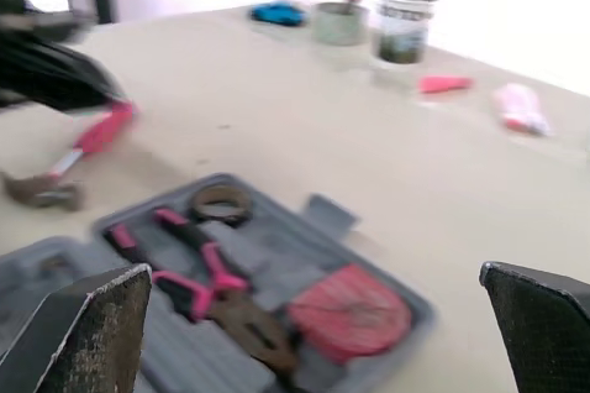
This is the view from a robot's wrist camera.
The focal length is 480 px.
In camera coordinates, the black tape roll at x=227, y=204 has a depth of 0.35 metres.
The real-world width of the black tape roll at x=227, y=204 is close to 0.04 metres.
